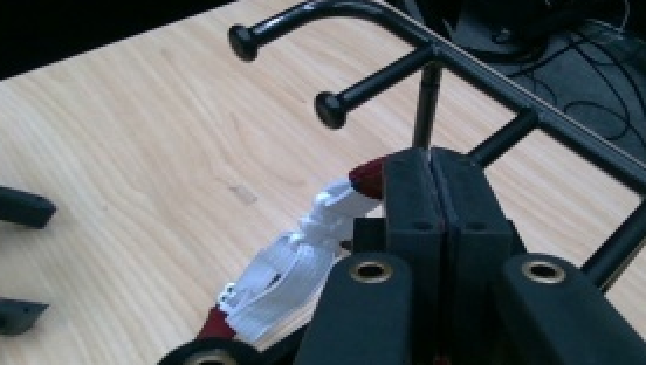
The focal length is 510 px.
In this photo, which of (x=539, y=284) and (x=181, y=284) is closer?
(x=539, y=284)

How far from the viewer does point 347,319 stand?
63mm

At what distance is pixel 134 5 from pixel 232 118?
76.8 cm

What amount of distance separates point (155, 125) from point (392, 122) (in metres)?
0.19

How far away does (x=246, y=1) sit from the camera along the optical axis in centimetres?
55.9

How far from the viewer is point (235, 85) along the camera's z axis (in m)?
0.46

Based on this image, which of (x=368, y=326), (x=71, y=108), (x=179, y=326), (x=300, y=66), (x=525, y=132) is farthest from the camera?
(x=300, y=66)

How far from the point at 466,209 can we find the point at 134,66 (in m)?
0.45

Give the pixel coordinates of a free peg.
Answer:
[331, 108]

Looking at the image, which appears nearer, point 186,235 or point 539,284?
point 539,284

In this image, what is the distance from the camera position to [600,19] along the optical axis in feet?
5.59

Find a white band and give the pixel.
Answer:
[293,267]

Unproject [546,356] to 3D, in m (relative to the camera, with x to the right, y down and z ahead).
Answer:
(0.026, 0.020, 0.056)

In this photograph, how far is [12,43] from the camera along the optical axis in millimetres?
956

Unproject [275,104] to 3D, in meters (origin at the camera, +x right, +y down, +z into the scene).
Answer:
(-0.040, -0.068, 0.446)

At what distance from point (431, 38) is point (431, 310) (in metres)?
0.12

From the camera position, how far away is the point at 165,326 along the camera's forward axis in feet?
1.03

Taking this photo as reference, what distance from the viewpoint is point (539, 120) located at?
151 mm

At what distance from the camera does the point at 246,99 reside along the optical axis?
1.479 feet
